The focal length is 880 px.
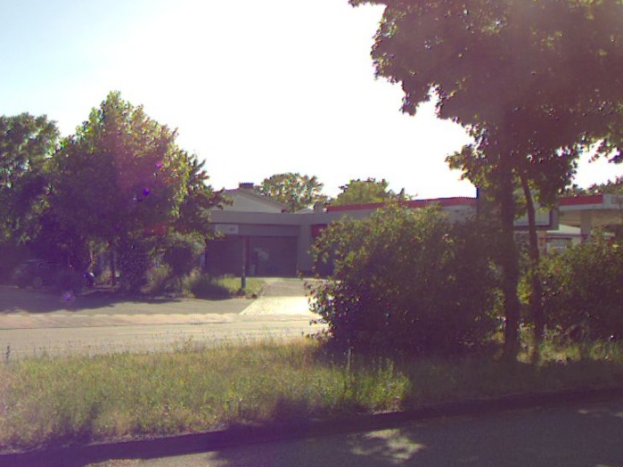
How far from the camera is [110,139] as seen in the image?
35.4m

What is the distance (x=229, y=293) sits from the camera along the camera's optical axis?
3825cm

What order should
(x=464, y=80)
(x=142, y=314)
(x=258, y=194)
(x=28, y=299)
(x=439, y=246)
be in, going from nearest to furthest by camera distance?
(x=439, y=246) < (x=464, y=80) < (x=142, y=314) < (x=28, y=299) < (x=258, y=194)

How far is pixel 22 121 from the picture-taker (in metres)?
51.5

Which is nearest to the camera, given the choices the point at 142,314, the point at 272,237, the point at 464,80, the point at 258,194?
the point at 464,80

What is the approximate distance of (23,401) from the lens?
675 centimetres

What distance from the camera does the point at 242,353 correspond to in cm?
1041

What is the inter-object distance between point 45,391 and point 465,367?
4477mm

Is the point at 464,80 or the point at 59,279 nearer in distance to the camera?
the point at 464,80

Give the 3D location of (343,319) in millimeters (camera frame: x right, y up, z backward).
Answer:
(377, -1093, -12046)

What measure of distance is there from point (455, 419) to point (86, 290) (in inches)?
1150

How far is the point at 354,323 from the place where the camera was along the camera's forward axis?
12.0m

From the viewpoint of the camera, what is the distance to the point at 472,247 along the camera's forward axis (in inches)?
449

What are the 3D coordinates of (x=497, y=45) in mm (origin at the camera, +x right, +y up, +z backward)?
(2147, 2180, -11426)

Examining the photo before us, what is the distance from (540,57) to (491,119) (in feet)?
6.89

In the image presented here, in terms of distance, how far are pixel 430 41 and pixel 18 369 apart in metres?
6.28

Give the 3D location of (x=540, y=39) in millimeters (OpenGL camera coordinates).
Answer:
(3017, 2560, -13187)

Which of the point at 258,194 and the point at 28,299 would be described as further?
the point at 258,194

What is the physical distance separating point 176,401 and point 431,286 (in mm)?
5413

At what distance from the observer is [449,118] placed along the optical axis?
39.3ft

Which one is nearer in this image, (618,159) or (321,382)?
(321,382)

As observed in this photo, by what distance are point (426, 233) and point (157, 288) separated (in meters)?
28.4

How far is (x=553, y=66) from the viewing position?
12.7 m
